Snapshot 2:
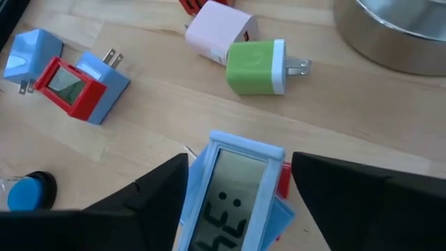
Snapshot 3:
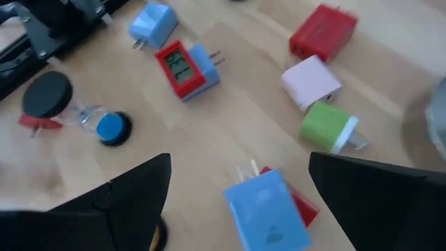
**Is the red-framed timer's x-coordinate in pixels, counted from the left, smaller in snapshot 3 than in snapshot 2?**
no

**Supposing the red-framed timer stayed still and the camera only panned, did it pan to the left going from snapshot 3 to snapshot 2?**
no

